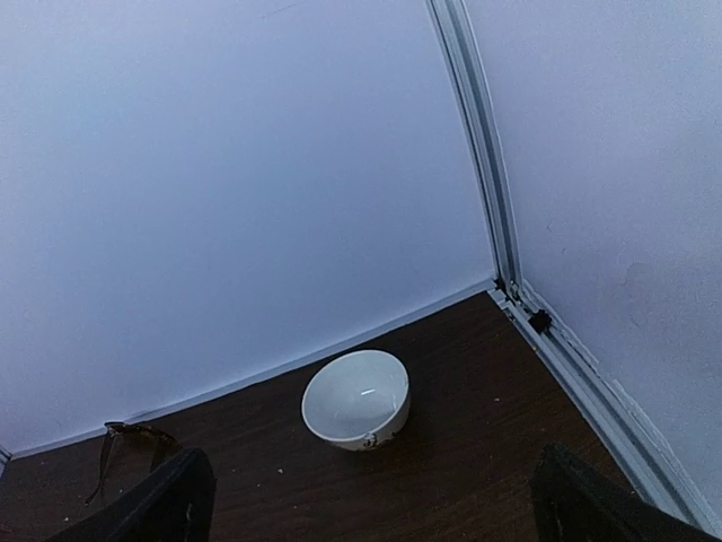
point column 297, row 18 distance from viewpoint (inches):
14.1
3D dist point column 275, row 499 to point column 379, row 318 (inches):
11.5
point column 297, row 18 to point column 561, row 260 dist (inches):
15.9
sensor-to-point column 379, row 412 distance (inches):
15.9
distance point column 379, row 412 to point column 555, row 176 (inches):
12.3
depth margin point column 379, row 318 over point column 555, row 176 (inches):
8.3
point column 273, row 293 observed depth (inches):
20.0
